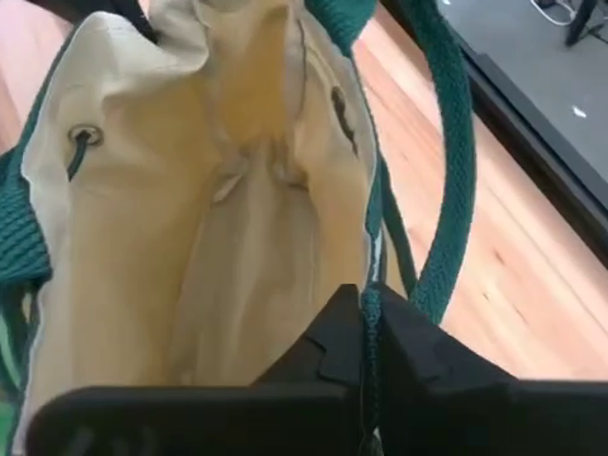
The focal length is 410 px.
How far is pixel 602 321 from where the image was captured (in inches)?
9.70

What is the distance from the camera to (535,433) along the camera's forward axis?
3.5 cm

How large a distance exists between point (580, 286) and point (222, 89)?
0.810 ft

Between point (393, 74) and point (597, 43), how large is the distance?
76.86 inches

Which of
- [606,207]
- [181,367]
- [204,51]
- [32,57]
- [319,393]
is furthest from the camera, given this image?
[32,57]

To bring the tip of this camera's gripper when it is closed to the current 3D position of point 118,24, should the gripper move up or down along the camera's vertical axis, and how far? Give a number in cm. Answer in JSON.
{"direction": "up", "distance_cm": 8.7}

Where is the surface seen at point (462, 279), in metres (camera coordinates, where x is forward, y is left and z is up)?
(0.249, -0.098, -0.032)

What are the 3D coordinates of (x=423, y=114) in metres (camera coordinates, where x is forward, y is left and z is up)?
(0.304, -0.090, 0.085)

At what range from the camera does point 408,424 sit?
6.7 cm

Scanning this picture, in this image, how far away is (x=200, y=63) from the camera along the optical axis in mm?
157

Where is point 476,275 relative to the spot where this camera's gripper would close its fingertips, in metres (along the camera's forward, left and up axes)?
(0.142, -0.092, -0.011)

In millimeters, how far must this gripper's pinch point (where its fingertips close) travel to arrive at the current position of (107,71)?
110

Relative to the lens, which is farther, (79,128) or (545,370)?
(545,370)

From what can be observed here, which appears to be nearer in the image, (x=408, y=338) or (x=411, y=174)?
(x=408, y=338)

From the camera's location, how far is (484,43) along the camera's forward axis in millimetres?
1643

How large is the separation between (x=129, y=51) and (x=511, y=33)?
195.6 cm

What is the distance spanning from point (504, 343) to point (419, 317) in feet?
0.61

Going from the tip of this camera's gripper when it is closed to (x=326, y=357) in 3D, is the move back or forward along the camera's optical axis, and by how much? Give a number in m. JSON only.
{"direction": "back", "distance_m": 0.043}

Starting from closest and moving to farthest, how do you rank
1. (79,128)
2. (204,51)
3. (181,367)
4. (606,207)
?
(79,128) → (204,51) → (181,367) → (606,207)

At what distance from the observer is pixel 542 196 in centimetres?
28.2

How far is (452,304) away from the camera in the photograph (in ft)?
0.79

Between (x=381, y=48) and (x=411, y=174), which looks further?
(x=381, y=48)

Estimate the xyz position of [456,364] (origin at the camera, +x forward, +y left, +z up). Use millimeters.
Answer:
(63, -24, -21)

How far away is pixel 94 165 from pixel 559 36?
210.7cm

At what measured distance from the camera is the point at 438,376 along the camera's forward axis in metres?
0.06

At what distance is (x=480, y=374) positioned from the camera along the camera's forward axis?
60mm

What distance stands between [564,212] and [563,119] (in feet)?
4.94
